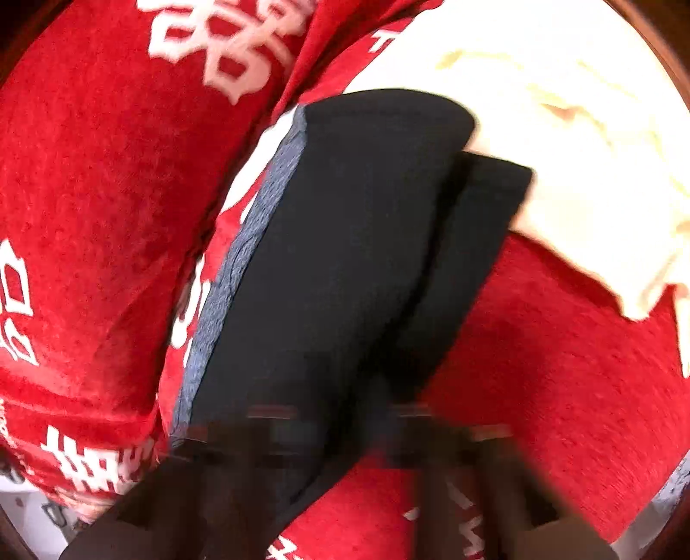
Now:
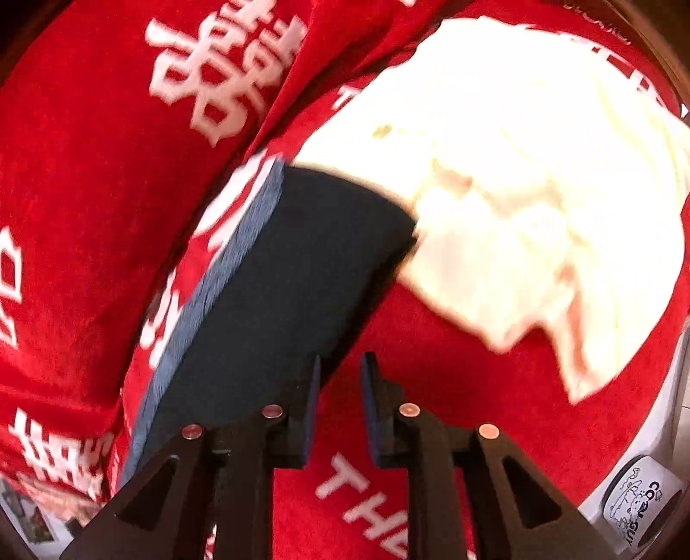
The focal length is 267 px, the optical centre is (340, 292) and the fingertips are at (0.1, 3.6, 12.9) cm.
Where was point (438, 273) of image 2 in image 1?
[559, 224]
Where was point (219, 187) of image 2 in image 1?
[246, 153]
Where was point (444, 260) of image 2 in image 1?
[562, 208]
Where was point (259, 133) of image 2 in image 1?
[287, 88]
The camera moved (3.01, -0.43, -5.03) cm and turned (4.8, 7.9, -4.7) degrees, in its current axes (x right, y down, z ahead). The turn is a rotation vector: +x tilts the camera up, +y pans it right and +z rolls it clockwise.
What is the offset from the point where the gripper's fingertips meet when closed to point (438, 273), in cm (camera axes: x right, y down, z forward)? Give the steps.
Match in image 1: (559, 224)
Lens distortion: too large to triangulate
Depth by eye: about 14.7 cm
Right of the camera: about 5.7 cm
Down from the camera: about -1.1 cm
Offset = (right, down, depth) - fingertips = (5.7, -1.1, 14.7) - (0.1, 3.6, 12.9) = (5.6, -4.7, 1.8) cm
Between the fingers? no
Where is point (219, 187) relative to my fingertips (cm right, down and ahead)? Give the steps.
Match in image 1: (246, 153)
Lens distortion: too large to triangulate
Depth by eye: about 27.7 cm
Right of the camera: about -14.5 cm
Down from the camera: about -12.6 cm
Offset = (right, down, depth) - fingertips = (-14.5, -12.6, 27.7) - (0.1, 3.6, 12.9) = (-14.6, -16.2, 14.8) cm
Between the fingers? no
